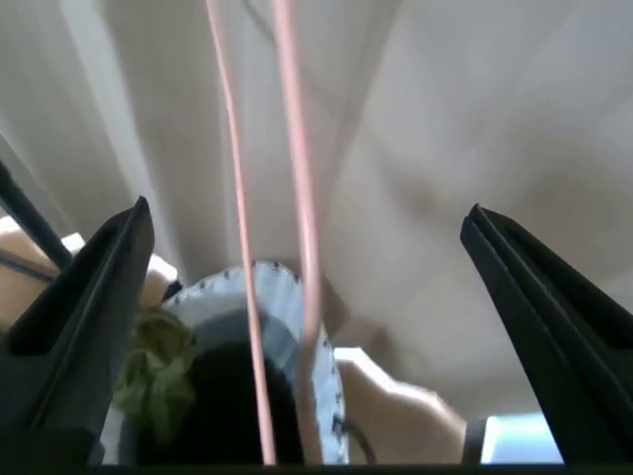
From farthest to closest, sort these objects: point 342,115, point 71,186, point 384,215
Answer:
point 71,186 > point 384,215 > point 342,115

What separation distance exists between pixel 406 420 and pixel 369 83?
895mm

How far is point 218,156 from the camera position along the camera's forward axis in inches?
22.81

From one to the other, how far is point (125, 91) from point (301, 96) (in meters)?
0.224

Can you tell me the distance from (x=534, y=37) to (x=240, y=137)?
321 millimetres

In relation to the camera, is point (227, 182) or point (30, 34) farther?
point (227, 182)

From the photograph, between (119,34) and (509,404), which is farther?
(509,404)

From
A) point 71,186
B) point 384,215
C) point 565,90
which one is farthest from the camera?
point 71,186

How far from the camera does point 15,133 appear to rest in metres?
0.599

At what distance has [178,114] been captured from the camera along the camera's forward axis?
0.523 metres

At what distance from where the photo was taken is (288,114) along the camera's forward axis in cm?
45.6

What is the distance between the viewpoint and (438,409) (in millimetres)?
1077

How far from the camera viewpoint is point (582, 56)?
323mm

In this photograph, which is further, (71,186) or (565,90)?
(71,186)

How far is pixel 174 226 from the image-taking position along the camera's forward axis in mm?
797

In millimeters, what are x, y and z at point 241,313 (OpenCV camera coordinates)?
(-142, 144, 815)

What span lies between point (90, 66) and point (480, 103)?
43.7 centimetres

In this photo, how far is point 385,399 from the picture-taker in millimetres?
1070

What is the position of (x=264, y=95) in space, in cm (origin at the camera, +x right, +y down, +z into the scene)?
(-5.5, -14.9, 45.1)

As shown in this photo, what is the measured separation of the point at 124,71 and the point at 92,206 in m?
0.442

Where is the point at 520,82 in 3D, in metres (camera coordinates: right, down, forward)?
(0.161, -0.123, 0.357)

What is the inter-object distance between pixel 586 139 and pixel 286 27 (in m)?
0.266

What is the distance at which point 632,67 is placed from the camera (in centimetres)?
31.7
